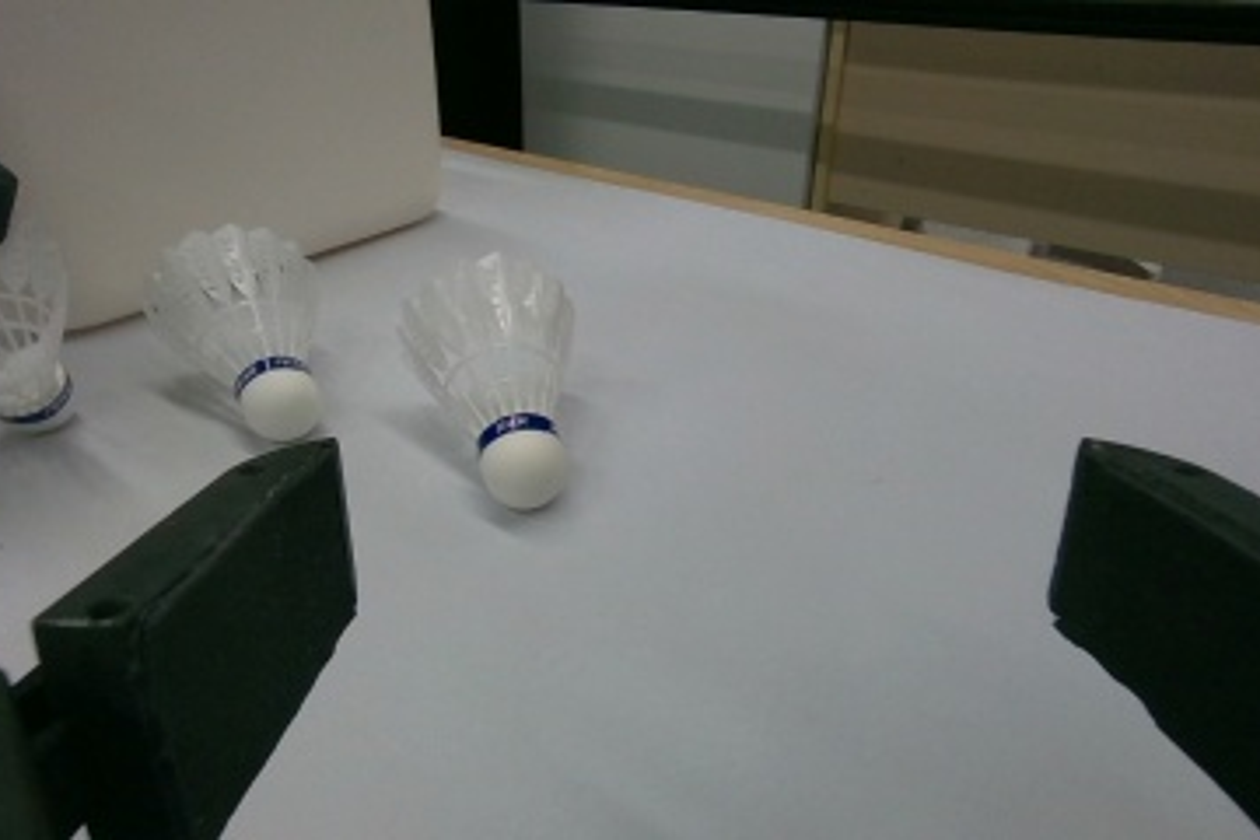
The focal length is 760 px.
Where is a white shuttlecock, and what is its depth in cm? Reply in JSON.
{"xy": [232, 285], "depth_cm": 26.9}
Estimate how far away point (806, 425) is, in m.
0.275
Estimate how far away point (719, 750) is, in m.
0.164
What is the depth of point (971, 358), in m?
0.319
